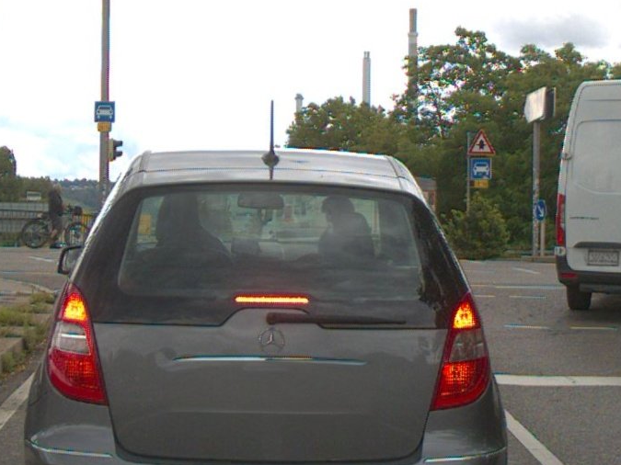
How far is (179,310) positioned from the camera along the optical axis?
202 inches

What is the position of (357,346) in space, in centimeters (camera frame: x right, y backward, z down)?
(16, -507, 37)

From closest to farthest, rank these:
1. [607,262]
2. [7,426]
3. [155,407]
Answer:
[155,407] < [7,426] < [607,262]

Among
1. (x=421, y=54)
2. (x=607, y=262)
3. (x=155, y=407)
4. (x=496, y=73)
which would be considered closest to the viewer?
(x=155, y=407)

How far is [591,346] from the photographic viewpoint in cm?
1358

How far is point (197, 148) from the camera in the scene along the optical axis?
20.7 feet

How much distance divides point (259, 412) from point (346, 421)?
0.98ft

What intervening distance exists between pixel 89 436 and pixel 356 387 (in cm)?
93

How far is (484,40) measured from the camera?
75.7 meters

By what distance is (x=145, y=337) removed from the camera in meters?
5.06

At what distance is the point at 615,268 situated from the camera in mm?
16242

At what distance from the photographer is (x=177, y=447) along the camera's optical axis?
16.6 ft

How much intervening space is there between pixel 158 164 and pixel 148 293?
0.50 metres

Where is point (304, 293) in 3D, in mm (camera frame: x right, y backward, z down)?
(-25, -5444, 213)

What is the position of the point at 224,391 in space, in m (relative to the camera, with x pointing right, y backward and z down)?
(-0.30, -5.09, 0.51)

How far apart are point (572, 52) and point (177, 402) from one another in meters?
57.8

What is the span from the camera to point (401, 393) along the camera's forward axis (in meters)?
5.12

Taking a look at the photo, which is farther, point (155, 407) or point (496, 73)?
point (496, 73)

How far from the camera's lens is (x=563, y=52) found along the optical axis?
201ft

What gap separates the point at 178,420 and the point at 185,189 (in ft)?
2.52

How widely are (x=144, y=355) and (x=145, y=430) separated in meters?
0.25

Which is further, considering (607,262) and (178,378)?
(607,262)
